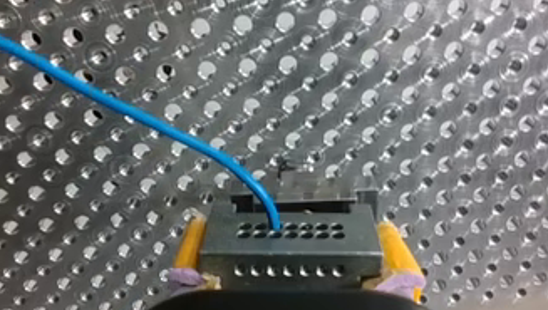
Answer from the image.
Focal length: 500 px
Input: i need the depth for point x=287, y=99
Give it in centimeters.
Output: Estimated at 25.4 cm.
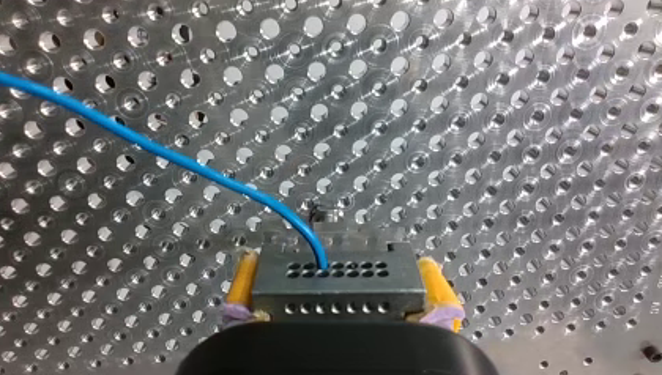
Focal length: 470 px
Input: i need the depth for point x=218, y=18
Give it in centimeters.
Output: Estimated at 21.6 cm.
